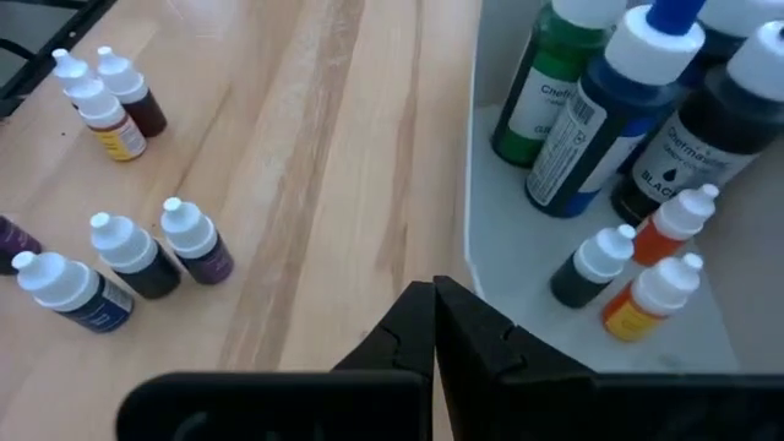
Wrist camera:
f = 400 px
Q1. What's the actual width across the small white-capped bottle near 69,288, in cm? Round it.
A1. 2

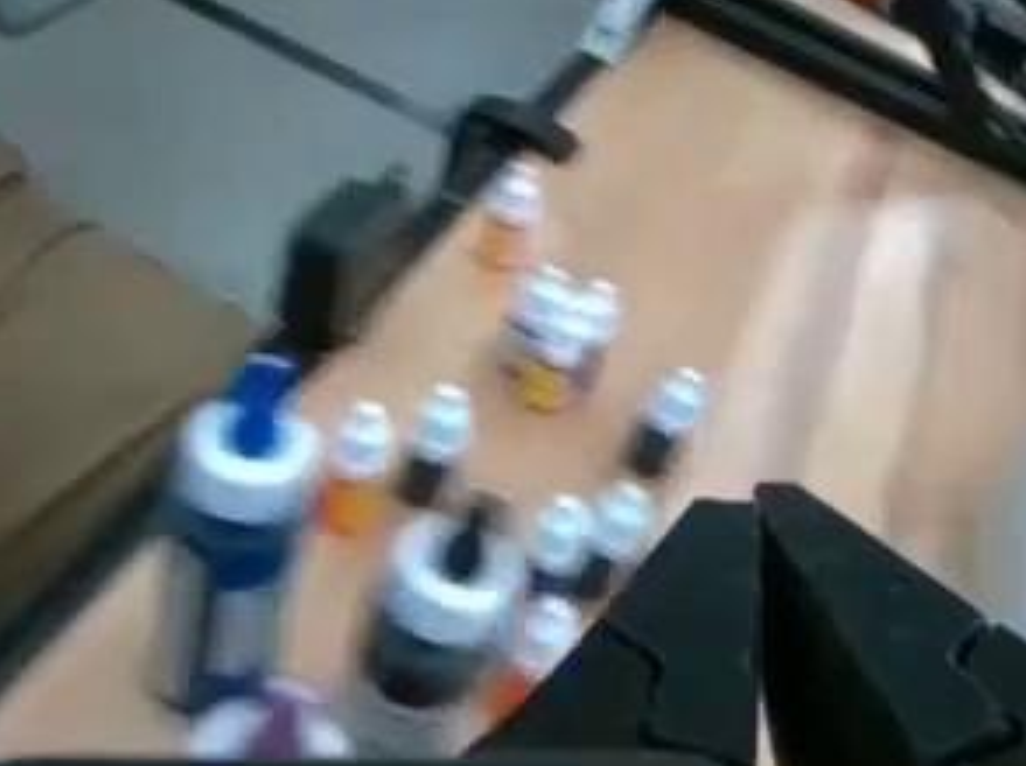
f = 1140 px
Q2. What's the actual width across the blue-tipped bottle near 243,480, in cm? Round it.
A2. 3

